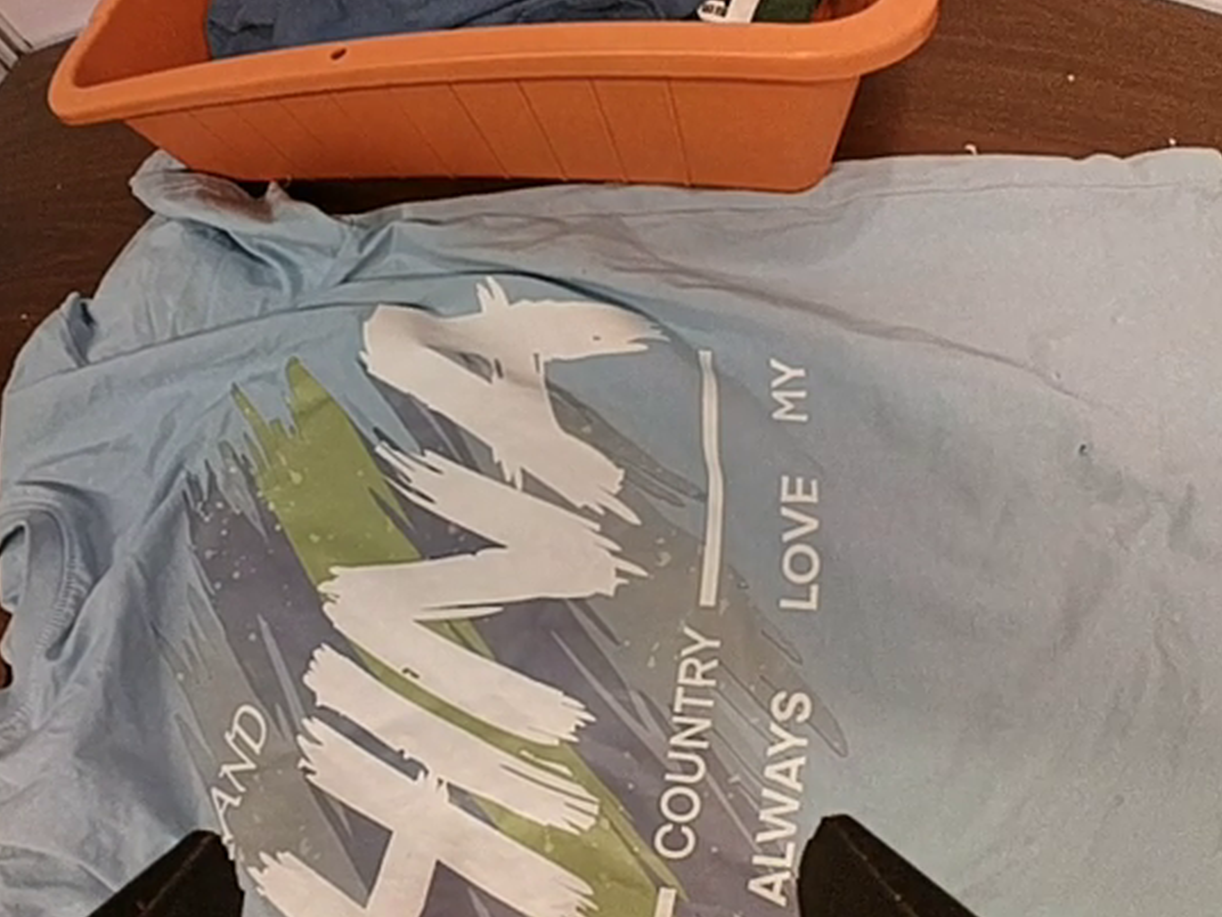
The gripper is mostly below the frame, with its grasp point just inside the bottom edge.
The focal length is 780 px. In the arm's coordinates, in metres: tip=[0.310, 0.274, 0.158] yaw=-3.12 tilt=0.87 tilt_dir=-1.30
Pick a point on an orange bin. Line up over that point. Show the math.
Orange bin: at (719, 106)
Spot straight below the gripper: (653, 817)
Offset right in the picture ≈ 0.051 m
Offset up in the picture ≈ 0.211 m
Picture right, in the arm's axes = (cos(yaw), sin(yaw)) = (cos(-3.12), sin(-3.12)) = (-1.000, -0.022)
Picture up, in the arm's axes = (-sin(yaw), cos(yaw)) = (0.022, -1.000)
Move = offset right × picture right + offset up × picture up = 0.051 × (-1.000, -0.022) + 0.211 × (0.022, -1.000) = (-0.046, -0.212) m
New position = tip + move = (0.310, 0.274) + (-0.046, -0.212) = (0.264, 0.062) m
Length of the move = √((-0.046)² + (-0.212)²) = 0.217 m
Lined up before the move (within 0.02 m)? 0.217 ≥ 0.02, so no
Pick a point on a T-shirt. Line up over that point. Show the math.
T-shirt: at (502, 557)
Spot straight below the gripper: (653, 817)
Offset right in the picture ≈ -0.046 m
Offset up in the picture ≈ 0.088 m
Picture right, in the arm's axes = (cos(yaw), sin(yaw)) = (cos(-3.12), sin(-3.12)) = (-1.000, -0.022)
Picture up, in the arm's axes = (-sin(yaw), cos(yaw)) = (0.022, -1.000)
Move = offset right × picture right + offset up × picture up = -0.046 × (-1.000, -0.022) + 0.088 × (0.022, -1.000) = (0.048, -0.087) m
New position = tip + move = (0.310, 0.274) + (0.048, -0.087) = (0.358, 0.187) m
Length of the move = √(0.048² + (-0.087)²) = 0.099 m
Lined up before the move (within 0.02 m)? 0.099 ≥ 0.02, so no
